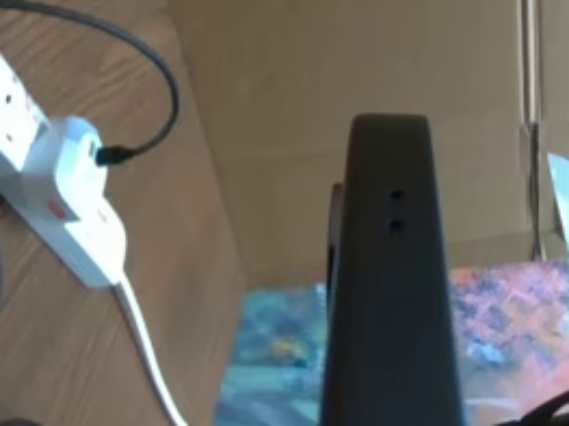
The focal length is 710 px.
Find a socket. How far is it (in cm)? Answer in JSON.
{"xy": [27, 150], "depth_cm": 45.2}
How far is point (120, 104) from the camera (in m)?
0.670
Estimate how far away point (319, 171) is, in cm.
98.1
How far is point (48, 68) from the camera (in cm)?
54.3
